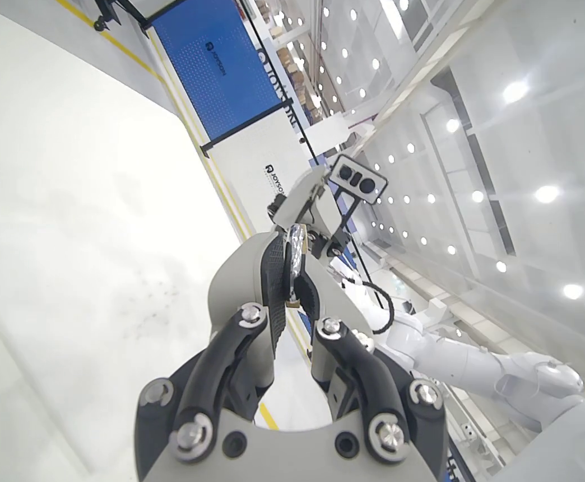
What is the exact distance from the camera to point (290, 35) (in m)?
6.08

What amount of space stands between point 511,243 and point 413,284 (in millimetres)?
2523

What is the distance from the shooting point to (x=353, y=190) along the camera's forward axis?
0.32 metres

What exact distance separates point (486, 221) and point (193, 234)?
5.82m

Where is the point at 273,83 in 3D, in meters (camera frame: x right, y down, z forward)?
(-0.207, -1.735, 3.020)

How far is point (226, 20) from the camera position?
9.540ft

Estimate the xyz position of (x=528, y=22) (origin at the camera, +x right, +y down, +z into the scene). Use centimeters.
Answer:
(300.3, -281.6, 319.6)

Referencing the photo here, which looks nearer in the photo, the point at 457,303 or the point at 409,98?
the point at 409,98

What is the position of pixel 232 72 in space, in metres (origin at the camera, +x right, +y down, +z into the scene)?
(-0.661, -1.846, 3.005)

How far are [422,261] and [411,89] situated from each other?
13.288 feet

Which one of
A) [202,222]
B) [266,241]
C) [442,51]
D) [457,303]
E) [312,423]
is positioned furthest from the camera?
[457,303]

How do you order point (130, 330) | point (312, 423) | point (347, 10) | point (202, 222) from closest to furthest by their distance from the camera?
point (130, 330)
point (202, 222)
point (312, 423)
point (347, 10)

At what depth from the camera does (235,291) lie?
0.10 metres

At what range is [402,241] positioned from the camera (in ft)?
23.53

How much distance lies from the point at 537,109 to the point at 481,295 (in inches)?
147.39

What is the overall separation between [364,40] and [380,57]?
504 millimetres

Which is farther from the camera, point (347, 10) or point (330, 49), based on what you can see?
point (330, 49)

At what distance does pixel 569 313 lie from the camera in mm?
4082

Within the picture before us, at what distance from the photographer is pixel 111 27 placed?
85.75 inches

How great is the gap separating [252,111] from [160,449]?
340.3 centimetres

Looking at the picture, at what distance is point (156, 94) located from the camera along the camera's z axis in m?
2.53

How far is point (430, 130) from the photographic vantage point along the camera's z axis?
516.0 cm

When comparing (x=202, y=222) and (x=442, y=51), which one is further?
(x=442, y=51)
